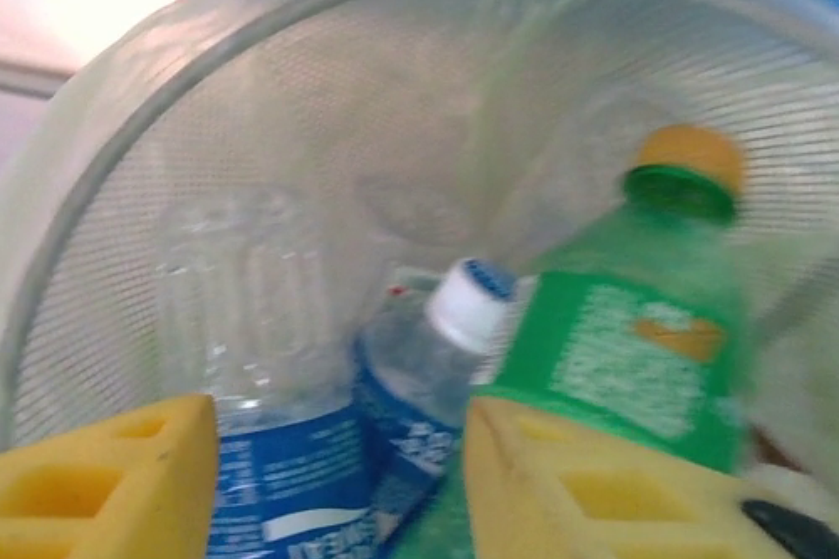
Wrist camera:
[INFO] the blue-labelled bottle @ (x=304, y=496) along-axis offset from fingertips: 2 in.
